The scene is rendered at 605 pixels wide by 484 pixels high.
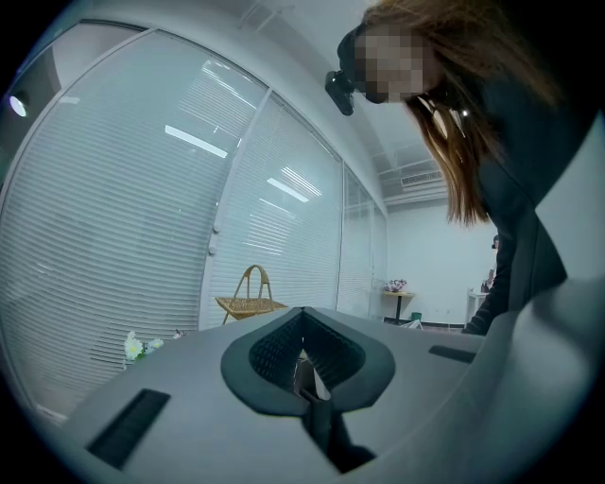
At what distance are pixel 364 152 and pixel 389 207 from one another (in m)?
1.561

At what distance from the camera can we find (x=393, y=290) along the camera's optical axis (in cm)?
249.6

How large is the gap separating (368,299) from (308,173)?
182.3cm

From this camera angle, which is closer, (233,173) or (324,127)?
(233,173)

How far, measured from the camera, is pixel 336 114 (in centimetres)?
156.0

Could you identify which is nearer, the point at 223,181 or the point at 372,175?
the point at 223,181

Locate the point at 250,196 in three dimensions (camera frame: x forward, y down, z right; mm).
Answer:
(703, -233, -274)

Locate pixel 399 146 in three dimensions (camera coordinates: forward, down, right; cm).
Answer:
(222.1, -187.2, 193.1)

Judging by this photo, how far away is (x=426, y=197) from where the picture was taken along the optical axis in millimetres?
2455

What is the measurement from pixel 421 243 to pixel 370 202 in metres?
1.649

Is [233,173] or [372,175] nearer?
[233,173]

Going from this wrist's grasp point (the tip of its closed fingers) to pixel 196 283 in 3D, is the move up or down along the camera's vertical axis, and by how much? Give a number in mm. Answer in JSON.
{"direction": "down", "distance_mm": 124}

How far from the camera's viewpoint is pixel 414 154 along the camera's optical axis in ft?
7.450

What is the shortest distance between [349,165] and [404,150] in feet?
6.080

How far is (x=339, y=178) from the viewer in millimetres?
1439

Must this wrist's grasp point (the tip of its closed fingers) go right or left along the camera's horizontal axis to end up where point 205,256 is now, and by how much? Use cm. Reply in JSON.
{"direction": "left", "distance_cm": 41.5}

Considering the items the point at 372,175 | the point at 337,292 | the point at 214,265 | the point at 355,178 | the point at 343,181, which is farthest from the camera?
the point at 372,175

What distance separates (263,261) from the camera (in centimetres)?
74.3

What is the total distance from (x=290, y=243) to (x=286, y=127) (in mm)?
881

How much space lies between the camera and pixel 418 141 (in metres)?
1.970

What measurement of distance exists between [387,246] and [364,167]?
1.765 m

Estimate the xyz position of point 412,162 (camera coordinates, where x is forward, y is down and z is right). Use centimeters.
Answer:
(245.4, -173.7, 243.0)

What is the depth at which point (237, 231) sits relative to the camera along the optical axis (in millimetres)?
649

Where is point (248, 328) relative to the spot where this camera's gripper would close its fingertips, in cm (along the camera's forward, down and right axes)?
(-3.5, -0.1, -4.0)

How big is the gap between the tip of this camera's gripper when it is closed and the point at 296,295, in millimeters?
849

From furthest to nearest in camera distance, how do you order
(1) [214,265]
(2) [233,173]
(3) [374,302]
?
(3) [374,302] > (2) [233,173] > (1) [214,265]

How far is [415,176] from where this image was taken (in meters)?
2.519
